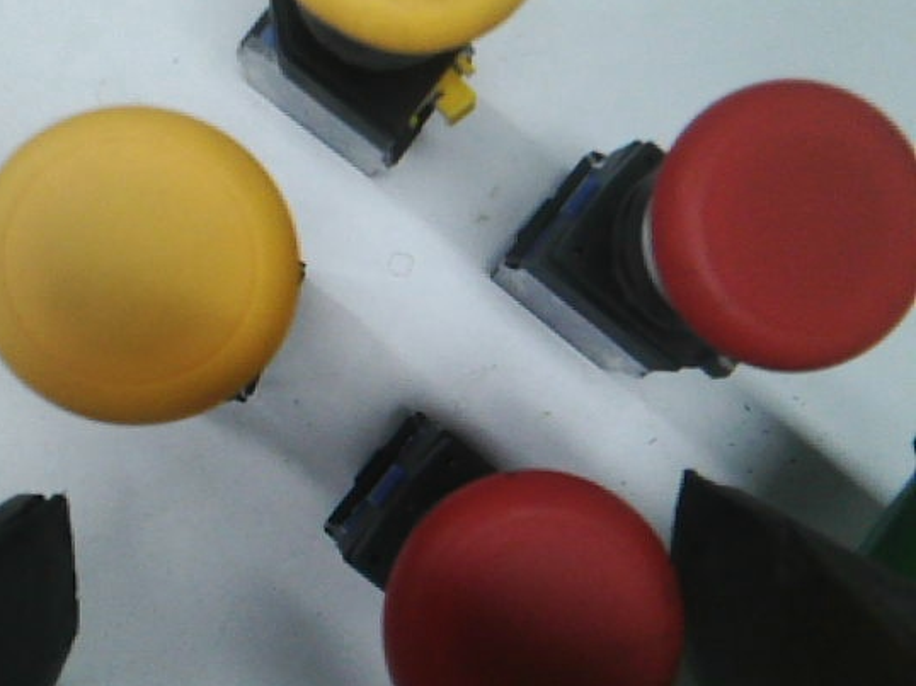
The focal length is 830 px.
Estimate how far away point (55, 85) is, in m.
0.168
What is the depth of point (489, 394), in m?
0.178
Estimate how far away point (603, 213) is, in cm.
14.1
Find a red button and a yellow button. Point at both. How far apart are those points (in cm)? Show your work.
Red button: pixel (785, 205), depth ≈ 10.7 cm
Yellow button: pixel (135, 251), depth ≈ 9.7 cm
Gap across the image ≈ 8.1 cm
Depth gap = 10.7 - 9.7 = 1.0 cm
Straight-line distance = √(gap across the image² + depth gap²) = √(8.1² + 1.0²) = 8.2 cm
